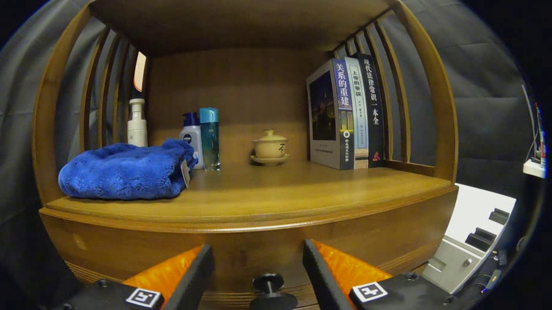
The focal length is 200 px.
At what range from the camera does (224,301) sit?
142mm

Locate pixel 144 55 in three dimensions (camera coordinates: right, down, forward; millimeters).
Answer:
(-375, -352, 423)

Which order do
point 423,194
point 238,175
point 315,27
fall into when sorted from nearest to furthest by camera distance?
point 423,194
point 238,175
point 315,27

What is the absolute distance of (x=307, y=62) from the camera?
0.55 m

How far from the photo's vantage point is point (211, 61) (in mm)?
503

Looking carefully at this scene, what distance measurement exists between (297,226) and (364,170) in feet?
0.83

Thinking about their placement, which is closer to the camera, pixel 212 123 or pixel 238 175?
pixel 238 175

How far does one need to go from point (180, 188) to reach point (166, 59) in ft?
1.65

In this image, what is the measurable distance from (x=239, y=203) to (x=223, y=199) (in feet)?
0.08

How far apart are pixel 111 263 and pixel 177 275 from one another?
0.13 m

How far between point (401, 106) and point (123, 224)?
45.4 cm

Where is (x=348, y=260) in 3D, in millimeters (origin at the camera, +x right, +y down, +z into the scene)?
(49, 77, 106)

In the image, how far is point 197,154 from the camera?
0.43 meters

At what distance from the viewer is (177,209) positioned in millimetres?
169

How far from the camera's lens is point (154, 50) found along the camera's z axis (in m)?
0.42

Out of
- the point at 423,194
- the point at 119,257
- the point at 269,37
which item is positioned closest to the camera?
the point at 119,257

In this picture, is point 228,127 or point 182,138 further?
point 228,127

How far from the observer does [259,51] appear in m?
0.52

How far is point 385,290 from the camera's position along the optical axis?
5.9 centimetres

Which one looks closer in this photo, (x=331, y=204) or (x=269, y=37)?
(x=331, y=204)

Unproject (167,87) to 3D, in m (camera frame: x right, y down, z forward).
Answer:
(-0.305, -0.233, 0.487)

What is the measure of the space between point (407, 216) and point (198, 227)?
0.22 meters

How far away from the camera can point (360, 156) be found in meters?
0.37
